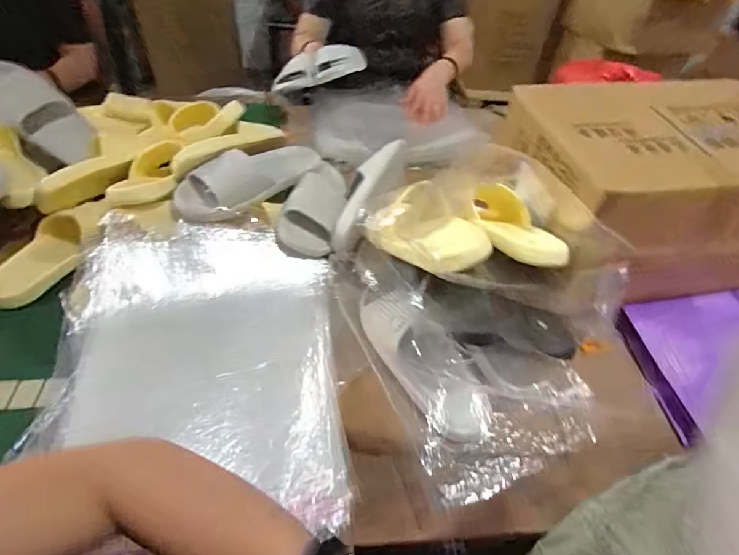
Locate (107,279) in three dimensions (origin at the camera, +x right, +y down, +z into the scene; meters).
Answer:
(-0.350, 0.003, 0.591)

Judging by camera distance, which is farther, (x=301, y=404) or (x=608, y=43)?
(x=608, y=43)

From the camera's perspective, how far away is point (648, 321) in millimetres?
644

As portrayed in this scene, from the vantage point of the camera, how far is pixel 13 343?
1.937ft

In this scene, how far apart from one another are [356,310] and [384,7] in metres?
0.939

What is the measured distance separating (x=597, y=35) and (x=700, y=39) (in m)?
0.380

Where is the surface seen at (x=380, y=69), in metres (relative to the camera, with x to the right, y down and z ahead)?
(0.029, -0.560, 1.194)

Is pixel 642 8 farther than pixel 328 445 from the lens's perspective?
Yes

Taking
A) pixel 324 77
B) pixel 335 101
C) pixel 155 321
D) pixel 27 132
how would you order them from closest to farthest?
1. pixel 155 321
2. pixel 27 132
3. pixel 324 77
4. pixel 335 101

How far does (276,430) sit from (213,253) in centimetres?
27.2

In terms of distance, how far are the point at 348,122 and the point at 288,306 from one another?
564 millimetres

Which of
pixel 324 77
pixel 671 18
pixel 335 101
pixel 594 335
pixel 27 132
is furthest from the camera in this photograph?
pixel 671 18

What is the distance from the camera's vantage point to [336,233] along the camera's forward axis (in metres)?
0.698

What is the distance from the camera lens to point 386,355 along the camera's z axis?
57.5cm

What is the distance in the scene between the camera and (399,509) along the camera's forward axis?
1.623ft

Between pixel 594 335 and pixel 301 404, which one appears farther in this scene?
pixel 594 335

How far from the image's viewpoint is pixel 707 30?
1.717 metres

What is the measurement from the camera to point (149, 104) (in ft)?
2.988

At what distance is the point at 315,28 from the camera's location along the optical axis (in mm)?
1183

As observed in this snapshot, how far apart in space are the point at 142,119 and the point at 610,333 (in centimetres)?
94.7

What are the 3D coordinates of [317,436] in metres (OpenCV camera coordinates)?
(-0.060, 0.183, 0.510)

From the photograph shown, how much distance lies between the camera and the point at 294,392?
55.4 cm

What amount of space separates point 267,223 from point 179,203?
129mm
